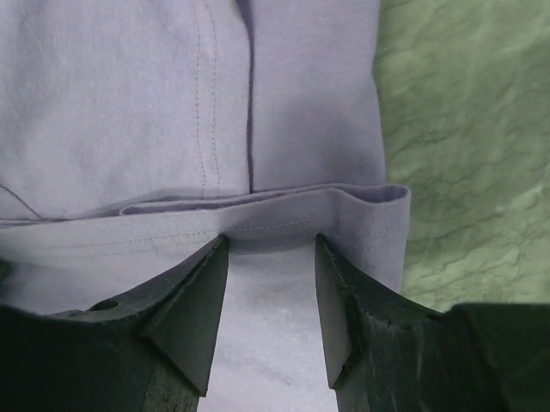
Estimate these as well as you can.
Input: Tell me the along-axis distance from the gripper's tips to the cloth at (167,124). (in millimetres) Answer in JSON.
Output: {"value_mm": 28}
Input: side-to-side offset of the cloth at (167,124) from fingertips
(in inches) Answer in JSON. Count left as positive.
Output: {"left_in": 1.6}
